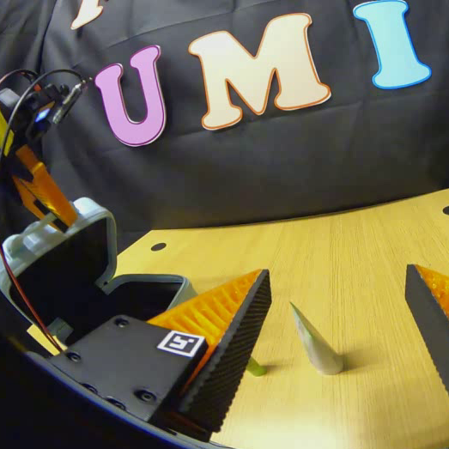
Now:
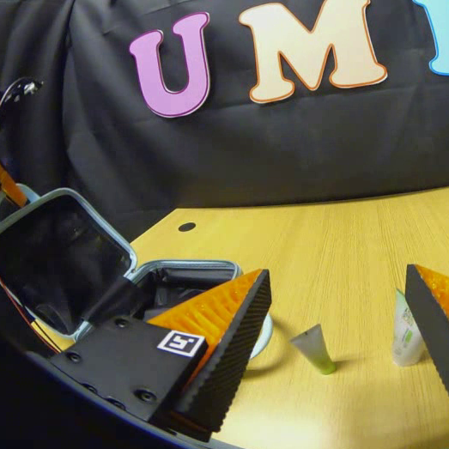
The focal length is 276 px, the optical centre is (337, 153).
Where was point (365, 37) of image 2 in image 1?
[307, 58]
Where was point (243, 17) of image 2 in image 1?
[192, 47]
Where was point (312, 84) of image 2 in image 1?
[258, 109]
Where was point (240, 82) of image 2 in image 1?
[193, 111]
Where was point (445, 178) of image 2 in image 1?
[399, 190]
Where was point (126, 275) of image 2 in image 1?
[101, 291]
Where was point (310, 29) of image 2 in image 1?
[254, 55]
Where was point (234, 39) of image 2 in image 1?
[186, 68]
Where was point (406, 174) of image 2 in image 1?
[359, 189]
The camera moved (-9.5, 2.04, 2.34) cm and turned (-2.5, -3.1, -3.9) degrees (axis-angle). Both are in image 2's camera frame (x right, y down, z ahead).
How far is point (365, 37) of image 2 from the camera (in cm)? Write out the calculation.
Match in image 1: (307, 58)
Lens distortion: too large to triangulate
Estimated depth ≈ 65.8 cm
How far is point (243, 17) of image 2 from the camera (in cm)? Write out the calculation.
Match in image 1: (192, 47)
Lens distortion: too large to triangulate
Estimated depth ≈ 64.1 cm
